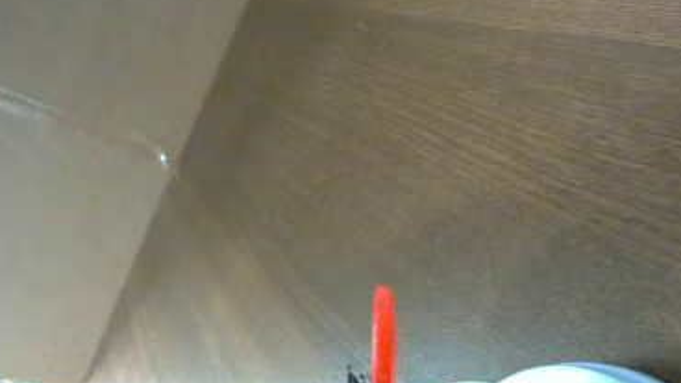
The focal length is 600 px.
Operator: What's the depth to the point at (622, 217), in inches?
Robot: 11.2 inches, roughly.
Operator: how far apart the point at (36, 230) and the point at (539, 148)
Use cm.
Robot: Just about 77.5 centimeters.
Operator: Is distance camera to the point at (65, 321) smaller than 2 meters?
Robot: yes
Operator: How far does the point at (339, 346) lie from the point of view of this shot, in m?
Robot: I'd estimate 0.446 meters.
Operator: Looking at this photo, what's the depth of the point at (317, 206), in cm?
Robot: 54.1 centimeters from the camera.
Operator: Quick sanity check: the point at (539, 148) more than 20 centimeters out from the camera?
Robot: yes
